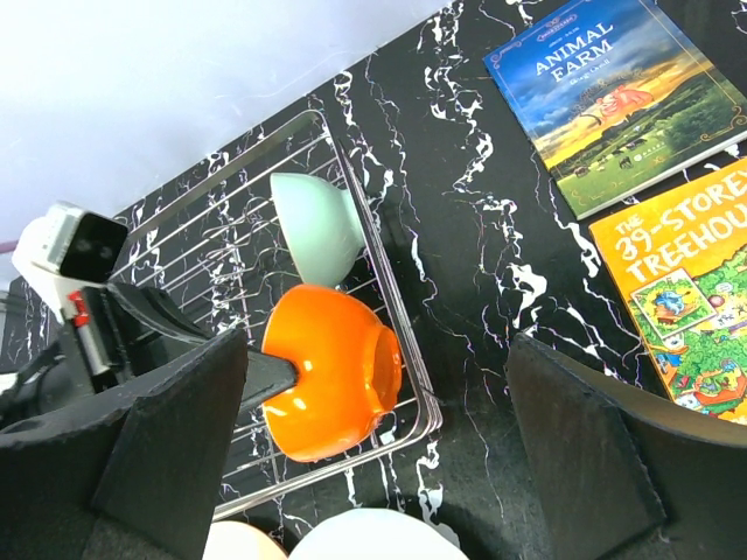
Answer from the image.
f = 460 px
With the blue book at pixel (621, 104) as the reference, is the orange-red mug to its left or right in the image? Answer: Left
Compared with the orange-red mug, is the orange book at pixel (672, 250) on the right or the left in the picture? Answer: Right
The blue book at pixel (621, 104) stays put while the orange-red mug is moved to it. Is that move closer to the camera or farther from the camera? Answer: Farther
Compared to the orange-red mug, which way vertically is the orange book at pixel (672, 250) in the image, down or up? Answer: Up
